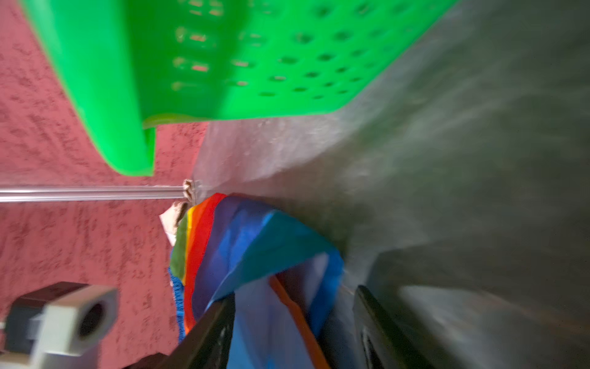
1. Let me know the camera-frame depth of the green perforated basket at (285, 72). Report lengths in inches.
~2.7 in
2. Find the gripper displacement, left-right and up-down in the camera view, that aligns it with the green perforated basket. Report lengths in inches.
0.0 in to the left, then 3.4 in up
